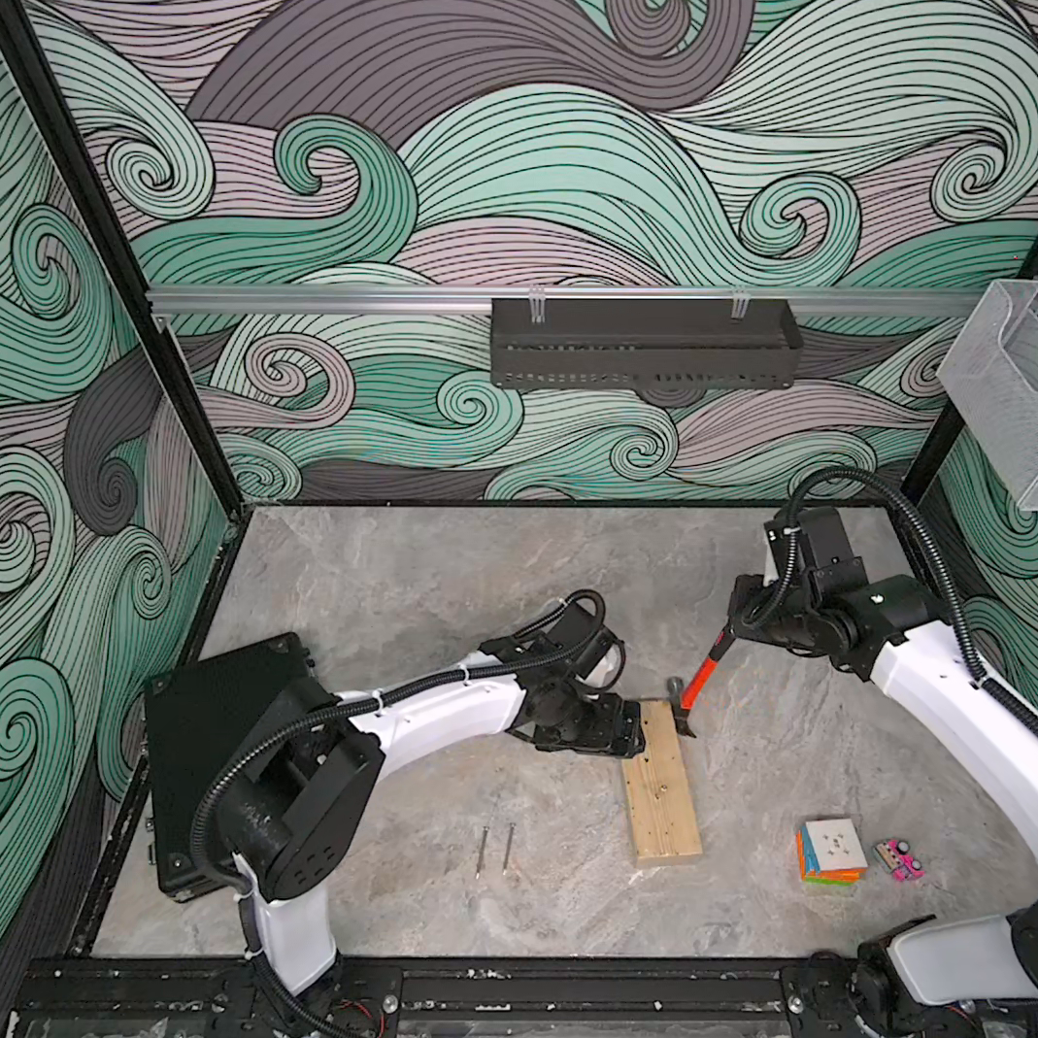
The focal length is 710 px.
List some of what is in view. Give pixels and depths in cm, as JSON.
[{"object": "wooden block with nails", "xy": [665, 822], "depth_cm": 84.2}, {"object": "claw hammer red black handle", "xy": [684, 698], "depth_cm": 94.1}, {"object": "black base rail", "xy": [384, 998], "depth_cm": 74.8}, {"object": "colourful puzzle cube", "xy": [827, 853], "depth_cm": 80.3}, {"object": "small pink toy", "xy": [894, 853], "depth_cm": 82.9}]
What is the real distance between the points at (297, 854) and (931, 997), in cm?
55.2
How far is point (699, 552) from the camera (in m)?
1.174
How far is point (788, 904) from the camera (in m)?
0.820
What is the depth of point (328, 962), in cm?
64.2
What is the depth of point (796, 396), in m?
1.115
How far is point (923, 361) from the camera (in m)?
1.068
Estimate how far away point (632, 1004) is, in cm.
76.2
